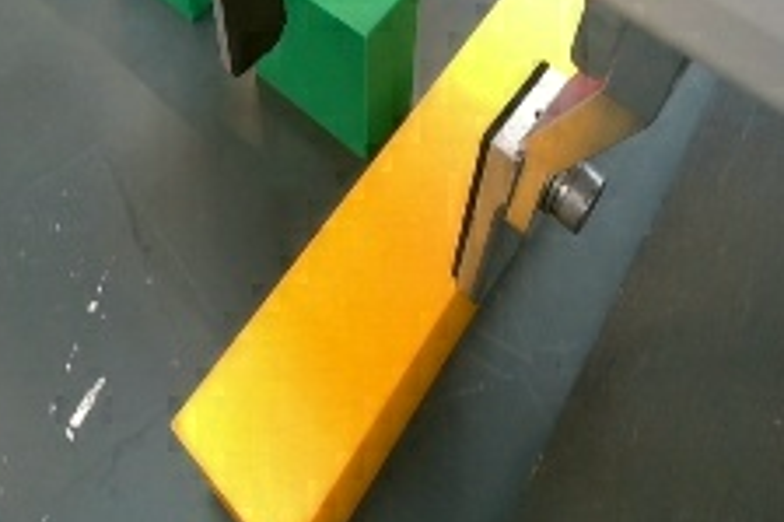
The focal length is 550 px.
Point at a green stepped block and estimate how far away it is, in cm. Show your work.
Position in the image: (344, 57)
Endpoints: (289, 25), (410, 48)
Size in pixels = √((410 − 289)² + (48 − 25)²) = 123 px
Physical size ≈ 4.3 cm
Distance from the camera = focal length × physical size ÷ size in pixels = 550 × 4.3 ÷ 123 = 19.2 cm
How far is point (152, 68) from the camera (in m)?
0.237
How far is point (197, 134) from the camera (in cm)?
21.9
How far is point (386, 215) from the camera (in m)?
0.153
